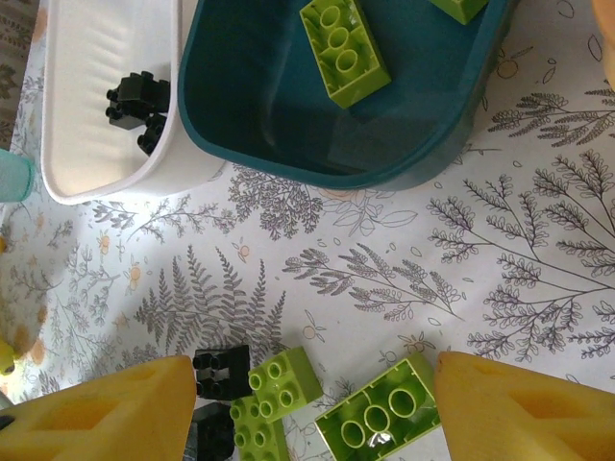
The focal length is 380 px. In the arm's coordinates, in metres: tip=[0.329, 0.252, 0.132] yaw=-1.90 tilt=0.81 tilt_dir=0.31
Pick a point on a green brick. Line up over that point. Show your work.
Green brick: pixel (344, 47)
Going straight down, the gripper lands at: (435, 332)
Gap right in the picture ≈ -0.030 m
Gap up in the picture ≈ 0.155 m
Picture right, in the arm's axes = (cos(yaw), sin(yaw)) = (cos(-1.90), sin(-1.90)) = (-0.323, -0.946)
Picture up, in the arm's axes = (-sin(yaw), cos(yaw)) = (0.946, -0.323)
Move = gap right * picture right + gap up * picture up = -0.030 * (-0.323, -0.946) + 0.155 * (0.946, -0.323) = (0.156, -0.022) m
New position = tip + move = (0.329, 0.252) + (0.156, -0.022) = (0.485, 0.230) m
Length of the move = sqrt(0.156^2 + (-0.022)^2) = 0.158 m
Lined up before the move (within 0.02 m)? 0.158 >= 0.02, so no
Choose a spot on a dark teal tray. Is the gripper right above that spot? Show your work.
Dark teal tray: pixel (221, 106)
Going straight down, the gripper lands at: (435, 332)
Gap right in the picture ≈ -0.107 m
Gap up in the picture ≈ 0.137 m
Picture right, in the arm's axes = (cos(yaw), sin(yaw)) = (cos(-1.90), sin(-1.90)) = (-0.323, -0.946)
Picture up, in the arm's axes = (-sin(yaw), cos(yaw)) = (0.946, -0.323)
Move = gap right * picture right + gap up * picture up = -0.107 * (-0.323, -0.946) + 0.137 * (0.946, -0.323) = (0.164, 0.057) m
New position = tip + move = (0.329, 0.252) + (0.164, 0.057) = (0.493, 0.309) m
Length of the move = sqrt(0.164^2 + 0.057^2) = 0.174 m
Lined up (within 0.02 m)? 0.174 >= 0.02, so no
